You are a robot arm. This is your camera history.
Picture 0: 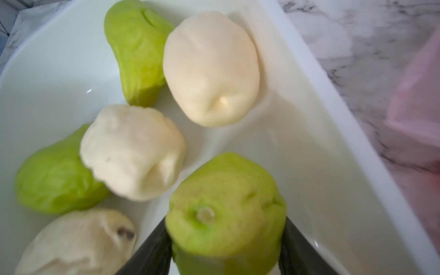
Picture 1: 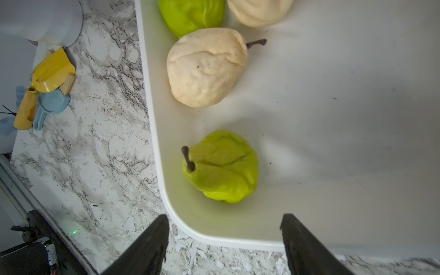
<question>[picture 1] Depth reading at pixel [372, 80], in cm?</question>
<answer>14.4 centimeters</answer>
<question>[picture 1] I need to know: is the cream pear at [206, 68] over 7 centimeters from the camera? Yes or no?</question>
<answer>yes</answer>
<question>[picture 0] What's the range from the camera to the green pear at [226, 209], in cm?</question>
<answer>6.6 centimeters</answer>
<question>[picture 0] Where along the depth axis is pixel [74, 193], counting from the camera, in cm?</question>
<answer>12.4 centimeters</answer>
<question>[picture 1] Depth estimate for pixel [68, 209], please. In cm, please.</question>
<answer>30.9 centimeters</answer>
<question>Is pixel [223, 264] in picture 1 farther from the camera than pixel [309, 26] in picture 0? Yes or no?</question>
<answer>yes</answer>
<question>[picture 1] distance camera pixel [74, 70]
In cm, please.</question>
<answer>29.4 centimeters</answer>
